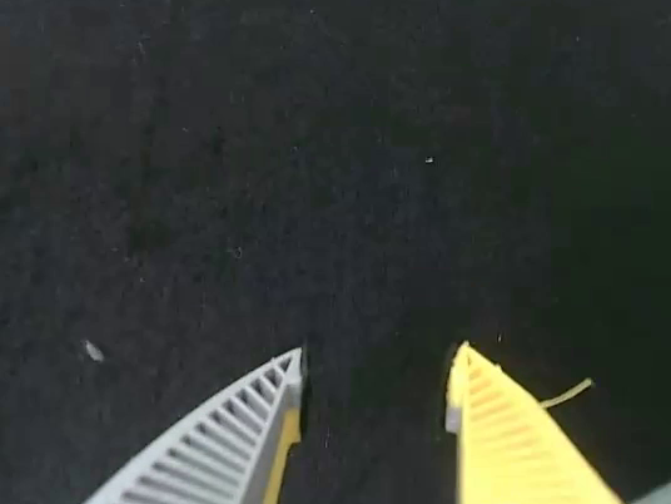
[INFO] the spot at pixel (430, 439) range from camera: 213 mm.
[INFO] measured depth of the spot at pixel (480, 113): 267 mm.
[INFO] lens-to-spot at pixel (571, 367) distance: 218 mm.
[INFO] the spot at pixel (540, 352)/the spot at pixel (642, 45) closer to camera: The spot at pixel (540, 352).
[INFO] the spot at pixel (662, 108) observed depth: 259 mm.
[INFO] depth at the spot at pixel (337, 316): 236 mm.
